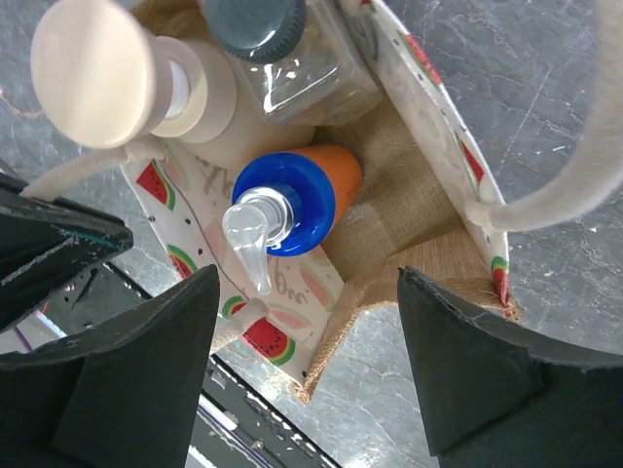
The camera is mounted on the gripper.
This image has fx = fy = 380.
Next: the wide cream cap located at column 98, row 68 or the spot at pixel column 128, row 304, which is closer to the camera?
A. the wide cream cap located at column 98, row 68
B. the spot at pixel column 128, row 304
A.
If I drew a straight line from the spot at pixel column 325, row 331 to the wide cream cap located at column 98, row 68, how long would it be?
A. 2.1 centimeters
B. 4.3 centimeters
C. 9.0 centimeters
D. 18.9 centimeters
D.
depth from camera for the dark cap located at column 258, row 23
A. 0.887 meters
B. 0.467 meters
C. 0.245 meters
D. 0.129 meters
D.
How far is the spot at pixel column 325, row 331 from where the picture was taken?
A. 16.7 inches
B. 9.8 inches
B.
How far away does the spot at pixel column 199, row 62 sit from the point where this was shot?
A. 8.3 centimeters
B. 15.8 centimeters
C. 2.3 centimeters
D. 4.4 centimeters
B.
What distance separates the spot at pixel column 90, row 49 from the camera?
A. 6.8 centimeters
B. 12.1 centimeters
B.
